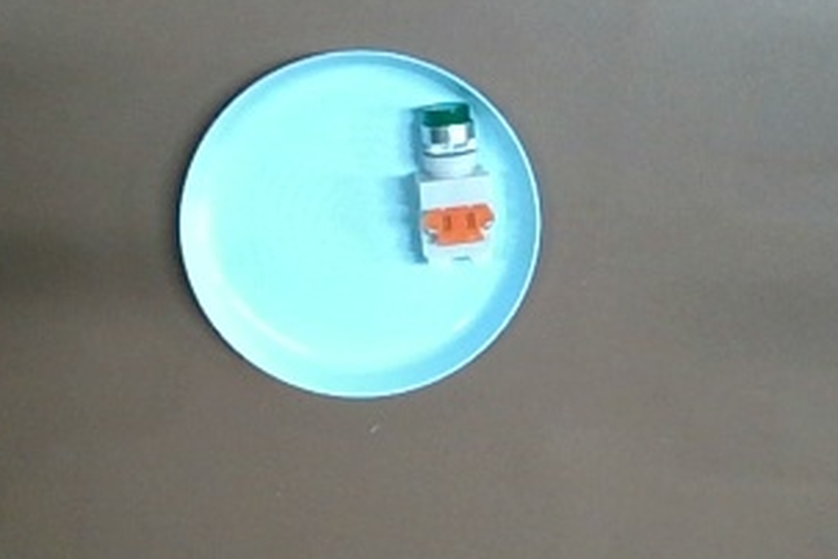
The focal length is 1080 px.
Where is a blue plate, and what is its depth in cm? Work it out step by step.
Pixel: (313, 280)
Opposite edges: (181, 224), (537, 224)
Apparent size = 537 - 181 = 356 px
Physical size ≈ 18.3 cm
Depth = focal length * physical size / apparent size = 1080 * 18.3 / 356 = 55.5 cm
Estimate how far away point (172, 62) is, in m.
0.540
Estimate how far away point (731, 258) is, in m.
0.575
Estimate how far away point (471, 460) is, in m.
0.600
